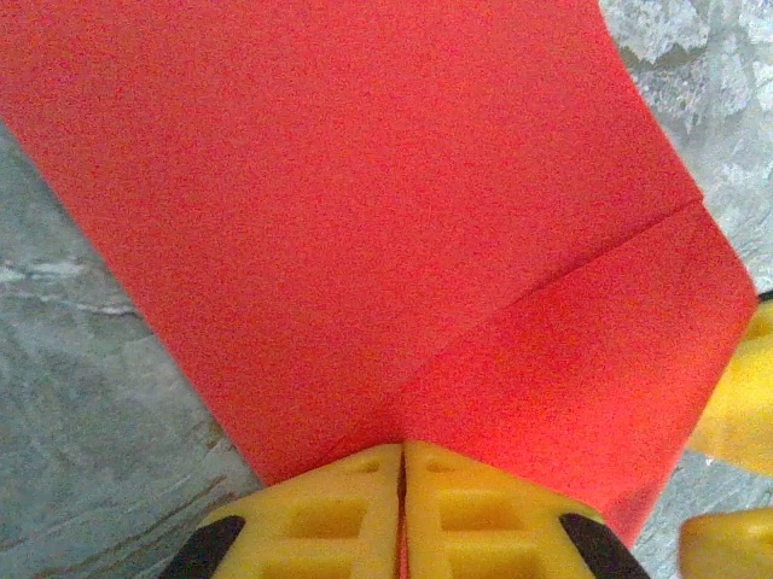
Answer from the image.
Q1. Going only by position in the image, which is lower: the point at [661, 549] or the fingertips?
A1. the point at [661, 549]

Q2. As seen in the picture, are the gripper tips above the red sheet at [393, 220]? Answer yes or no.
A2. no

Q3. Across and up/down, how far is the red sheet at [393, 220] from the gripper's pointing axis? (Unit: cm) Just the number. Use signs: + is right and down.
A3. (-0.1, -4.8)

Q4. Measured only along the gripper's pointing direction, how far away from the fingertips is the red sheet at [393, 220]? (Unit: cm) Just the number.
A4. 0.8

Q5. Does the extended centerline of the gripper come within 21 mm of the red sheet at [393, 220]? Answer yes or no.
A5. no

